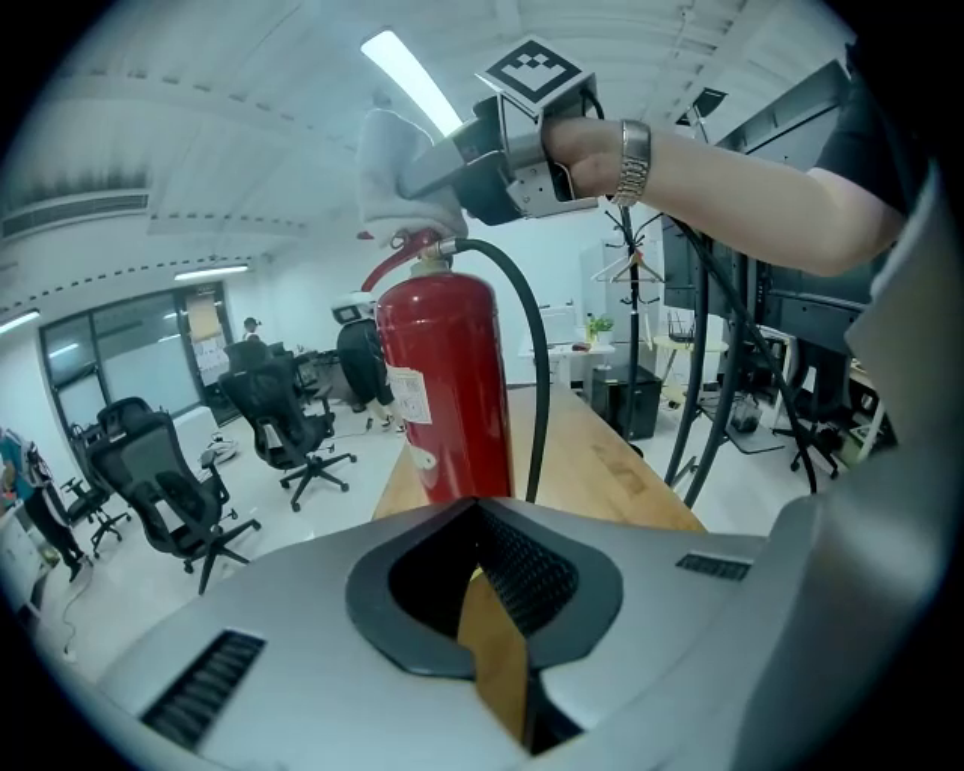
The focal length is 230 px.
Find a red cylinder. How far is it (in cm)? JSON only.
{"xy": [440, 319], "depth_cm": 18.2}
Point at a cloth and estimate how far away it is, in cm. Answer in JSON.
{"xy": [377, 191], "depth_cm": 17.0}
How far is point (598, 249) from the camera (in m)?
1.521
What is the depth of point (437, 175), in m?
0.160
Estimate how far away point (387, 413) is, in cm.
227.5
